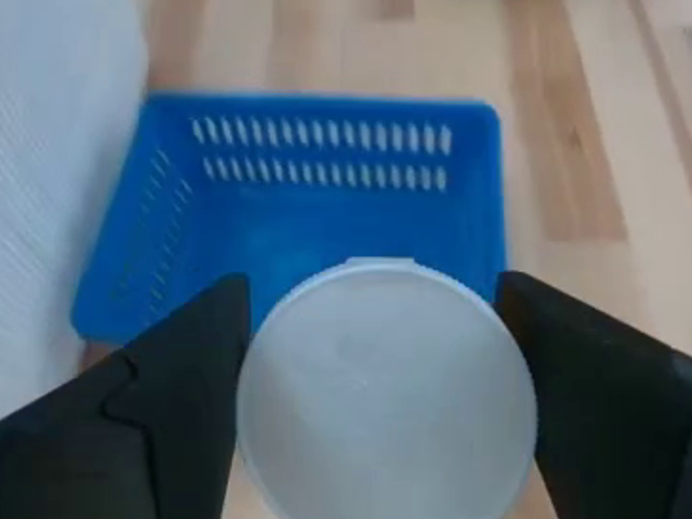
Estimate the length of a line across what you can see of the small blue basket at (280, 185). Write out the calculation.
Actual size: about 15.1 cm
Opposite edges: (105, 219), (502, 206)
Apparent size = sqrt((502 - 105)^2 + (219 - 206)^2) = 397 px
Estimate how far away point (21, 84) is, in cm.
21.7
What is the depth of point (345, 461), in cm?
9.1
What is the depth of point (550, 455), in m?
0.087
